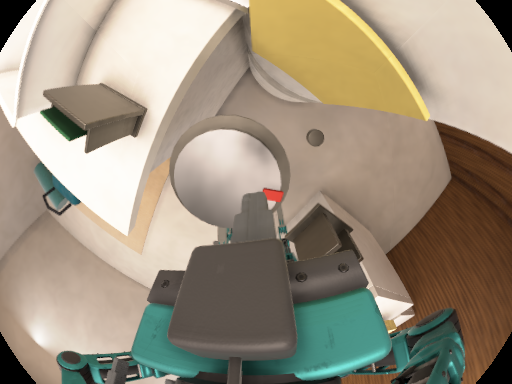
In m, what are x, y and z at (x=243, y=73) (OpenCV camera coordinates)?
(-0.076, -0.723, 0.902)

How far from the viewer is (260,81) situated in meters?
0.819

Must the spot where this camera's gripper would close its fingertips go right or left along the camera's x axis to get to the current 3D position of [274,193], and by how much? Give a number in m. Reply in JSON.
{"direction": "right", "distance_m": 0.024}

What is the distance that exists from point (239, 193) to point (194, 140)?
0.092 m

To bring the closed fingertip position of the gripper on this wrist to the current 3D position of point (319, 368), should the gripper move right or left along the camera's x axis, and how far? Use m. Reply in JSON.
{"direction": "right", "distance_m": 0.018}

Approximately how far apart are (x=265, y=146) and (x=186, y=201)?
137mm

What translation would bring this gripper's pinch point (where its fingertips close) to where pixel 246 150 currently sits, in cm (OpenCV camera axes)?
(-1.2, -6.3, 5.1)

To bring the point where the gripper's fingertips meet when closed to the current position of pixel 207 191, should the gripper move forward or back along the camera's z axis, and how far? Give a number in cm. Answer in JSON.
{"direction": "forward", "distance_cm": 7.8}

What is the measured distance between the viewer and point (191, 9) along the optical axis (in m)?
0.134

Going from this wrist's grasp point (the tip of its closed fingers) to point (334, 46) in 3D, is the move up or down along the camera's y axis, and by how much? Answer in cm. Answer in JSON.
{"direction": "up", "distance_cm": 14.4}

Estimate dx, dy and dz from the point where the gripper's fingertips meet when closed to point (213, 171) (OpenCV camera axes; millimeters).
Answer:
(-55, -39, 64)

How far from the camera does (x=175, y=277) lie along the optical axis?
0.229 feet

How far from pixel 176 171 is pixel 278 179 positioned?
0.138 meters

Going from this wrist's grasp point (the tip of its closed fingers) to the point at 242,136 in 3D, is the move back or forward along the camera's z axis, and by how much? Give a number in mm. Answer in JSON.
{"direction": "forward", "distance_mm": 42}

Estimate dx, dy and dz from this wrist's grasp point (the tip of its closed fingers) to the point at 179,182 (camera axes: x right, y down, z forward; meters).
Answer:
(-0.107, -0.025, 0.070)

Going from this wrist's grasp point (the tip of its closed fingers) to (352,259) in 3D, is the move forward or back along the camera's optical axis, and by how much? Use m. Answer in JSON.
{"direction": "back", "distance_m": 0.095}

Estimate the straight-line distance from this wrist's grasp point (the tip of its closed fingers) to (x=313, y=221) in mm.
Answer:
166

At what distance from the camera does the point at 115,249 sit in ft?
5.674

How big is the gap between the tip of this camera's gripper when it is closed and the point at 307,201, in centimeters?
127.6

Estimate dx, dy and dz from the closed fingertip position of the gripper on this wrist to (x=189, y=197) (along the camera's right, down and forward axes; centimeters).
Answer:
(-9.6, -0.4, 8.2)
